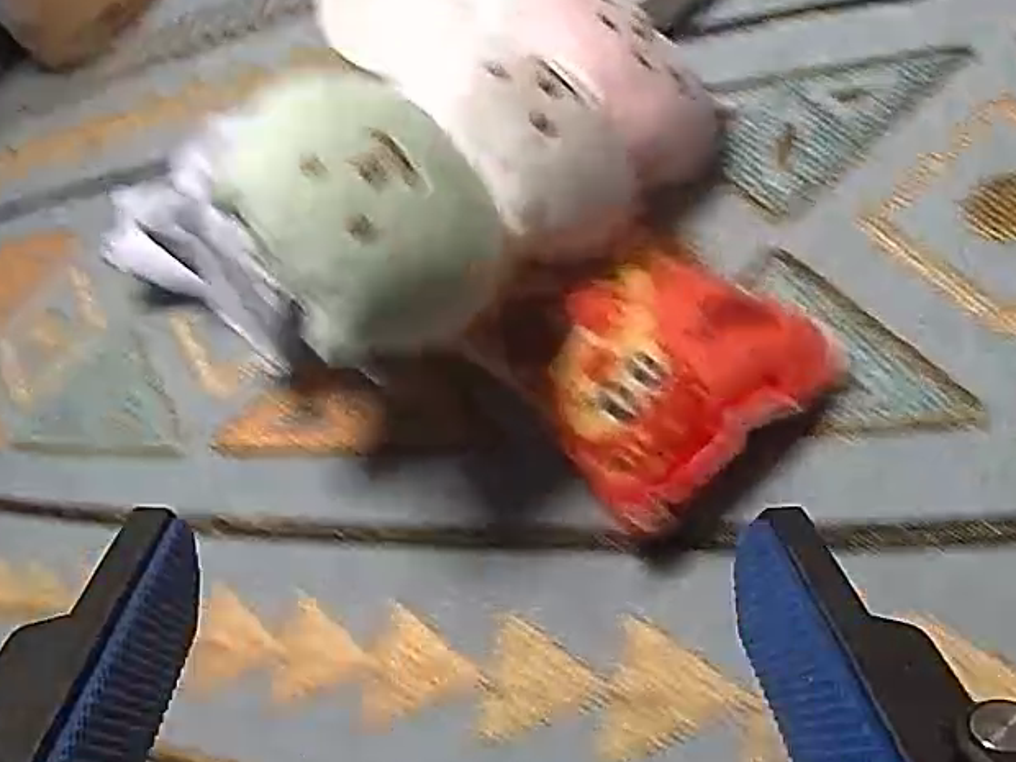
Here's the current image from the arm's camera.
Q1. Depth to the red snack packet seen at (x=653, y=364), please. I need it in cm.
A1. 18.3 cm.

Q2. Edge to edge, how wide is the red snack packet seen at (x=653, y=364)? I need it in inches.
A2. 1.8 in.

